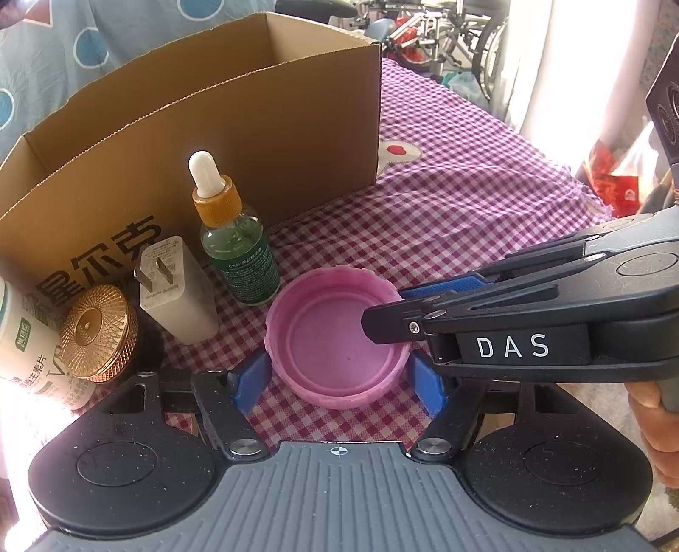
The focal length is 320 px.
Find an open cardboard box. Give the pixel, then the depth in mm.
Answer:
(220, 127), 136 mm

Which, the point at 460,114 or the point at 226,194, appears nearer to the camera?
the point at 226,194

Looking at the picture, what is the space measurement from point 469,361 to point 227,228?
11.0 centimetres

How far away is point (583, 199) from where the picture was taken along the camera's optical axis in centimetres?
21.4

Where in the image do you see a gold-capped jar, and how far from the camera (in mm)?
(100, 333), 126 mm

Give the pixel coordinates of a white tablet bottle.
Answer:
(32, 360)

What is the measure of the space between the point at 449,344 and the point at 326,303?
8.3 cm

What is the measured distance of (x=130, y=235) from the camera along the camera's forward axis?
0.501 ft

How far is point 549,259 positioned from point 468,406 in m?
0.07

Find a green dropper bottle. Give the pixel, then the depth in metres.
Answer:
(235, 241), 0.138 metres

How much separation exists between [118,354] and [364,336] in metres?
0.12

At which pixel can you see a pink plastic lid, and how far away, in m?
(335, 339), 0.156 m

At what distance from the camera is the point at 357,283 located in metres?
0.16

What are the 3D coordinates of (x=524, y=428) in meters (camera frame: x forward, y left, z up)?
(0.060, -0.042, -0.034)

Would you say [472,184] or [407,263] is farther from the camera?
[472,184]

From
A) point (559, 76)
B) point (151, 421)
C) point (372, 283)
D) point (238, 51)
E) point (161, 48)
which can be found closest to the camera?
point (151, 421)

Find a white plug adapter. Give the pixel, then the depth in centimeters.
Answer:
(176, 293), 13.3 centimeters

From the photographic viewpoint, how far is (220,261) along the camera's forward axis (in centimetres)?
14.3

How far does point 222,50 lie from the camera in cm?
24.9

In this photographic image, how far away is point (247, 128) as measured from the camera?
145 millimetres

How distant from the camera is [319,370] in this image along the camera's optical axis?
0.15 metres

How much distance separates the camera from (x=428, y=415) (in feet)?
0.46

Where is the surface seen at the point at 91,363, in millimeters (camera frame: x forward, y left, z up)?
(119, 125, -41)
